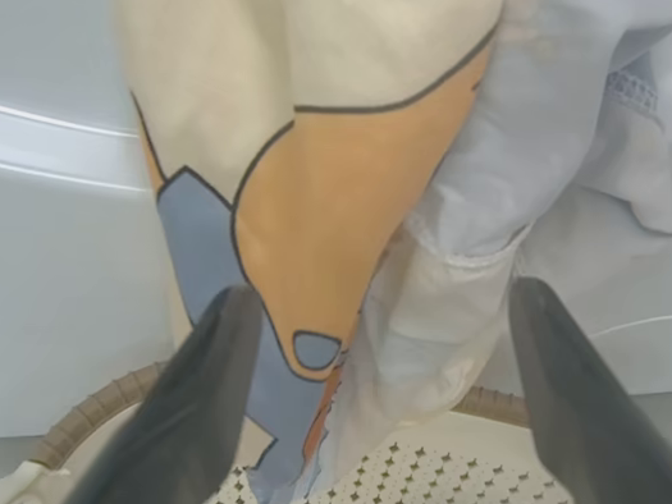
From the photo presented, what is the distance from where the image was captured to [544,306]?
0.09 m

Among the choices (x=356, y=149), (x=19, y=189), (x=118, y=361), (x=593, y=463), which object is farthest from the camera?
(x=118, y=361)

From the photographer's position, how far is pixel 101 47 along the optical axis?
0.15 meters

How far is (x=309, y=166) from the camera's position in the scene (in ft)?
0.46

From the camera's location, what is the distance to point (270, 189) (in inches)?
6.13

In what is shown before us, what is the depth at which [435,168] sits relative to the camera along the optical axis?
0.14 m

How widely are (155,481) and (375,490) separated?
25.2 cm

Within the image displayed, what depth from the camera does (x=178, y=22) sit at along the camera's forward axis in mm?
142

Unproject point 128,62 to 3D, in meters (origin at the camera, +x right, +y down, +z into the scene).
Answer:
(-0.049, -0.045, 0.150)

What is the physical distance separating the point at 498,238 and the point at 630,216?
2.11 inches

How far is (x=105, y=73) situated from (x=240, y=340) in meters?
0.10

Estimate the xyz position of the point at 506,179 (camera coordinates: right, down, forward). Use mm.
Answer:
(39, -16, 143)

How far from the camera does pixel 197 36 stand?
0.472 ft

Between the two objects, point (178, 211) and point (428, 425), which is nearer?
point (178, 211)

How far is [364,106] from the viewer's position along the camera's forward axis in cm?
12.6

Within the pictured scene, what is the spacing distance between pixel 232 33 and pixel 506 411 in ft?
0.60

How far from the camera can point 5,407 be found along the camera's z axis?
0.30 meters

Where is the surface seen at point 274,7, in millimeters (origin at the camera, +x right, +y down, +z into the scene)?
(-13, -52, 132)

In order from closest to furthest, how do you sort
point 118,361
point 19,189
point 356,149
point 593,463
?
point 593,463 → point 356,149 → point 19,189 → point 118,361

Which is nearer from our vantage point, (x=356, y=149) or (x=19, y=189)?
(x=356, y=149)

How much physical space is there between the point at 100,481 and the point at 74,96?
0.12 meters

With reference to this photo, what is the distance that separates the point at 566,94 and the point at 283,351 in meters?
0.10
